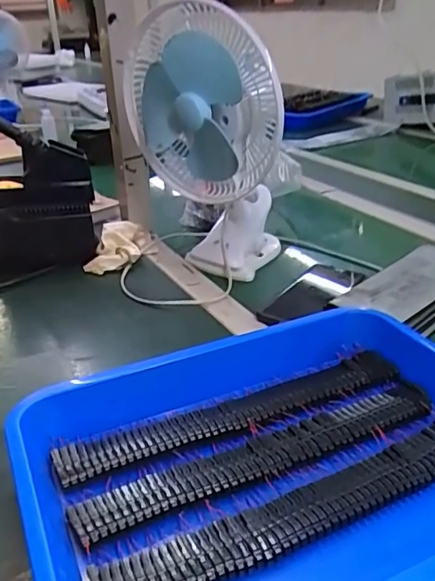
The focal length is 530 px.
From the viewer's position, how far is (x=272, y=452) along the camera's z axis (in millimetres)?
397

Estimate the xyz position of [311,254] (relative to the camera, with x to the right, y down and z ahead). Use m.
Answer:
(0.139, -0.052, 0.796)

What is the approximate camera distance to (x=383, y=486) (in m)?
0.368

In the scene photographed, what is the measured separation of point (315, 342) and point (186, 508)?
8.74 inches

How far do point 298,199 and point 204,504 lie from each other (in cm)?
65.3

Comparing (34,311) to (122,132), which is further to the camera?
(122,132)

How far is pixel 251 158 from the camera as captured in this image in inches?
26.44

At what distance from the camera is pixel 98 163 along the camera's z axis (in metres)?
1.296

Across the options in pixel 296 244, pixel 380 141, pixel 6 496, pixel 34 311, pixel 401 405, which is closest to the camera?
pixel 6 496

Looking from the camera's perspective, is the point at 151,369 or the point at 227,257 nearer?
the point at 151,369

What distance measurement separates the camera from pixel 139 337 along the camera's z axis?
2.030 ft

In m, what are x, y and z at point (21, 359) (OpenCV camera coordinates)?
(-0.207, 0.073, 0.556)

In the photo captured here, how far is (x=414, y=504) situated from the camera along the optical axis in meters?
0.375

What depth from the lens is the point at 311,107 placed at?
1.573 meters

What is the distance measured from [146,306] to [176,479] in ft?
0.978

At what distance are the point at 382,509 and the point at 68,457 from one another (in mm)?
232

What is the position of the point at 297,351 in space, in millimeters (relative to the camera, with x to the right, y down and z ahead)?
(77, 59, 513)

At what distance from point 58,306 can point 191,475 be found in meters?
0.348

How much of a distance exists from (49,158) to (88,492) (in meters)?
0.495

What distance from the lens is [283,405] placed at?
0.450 metres

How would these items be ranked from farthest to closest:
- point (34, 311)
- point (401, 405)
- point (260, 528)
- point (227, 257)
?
point (227, 257), point (34, 311), point (401, 405), point (260, 528)

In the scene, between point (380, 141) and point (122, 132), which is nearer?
point (122, 132)

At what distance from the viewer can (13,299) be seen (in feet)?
2.220
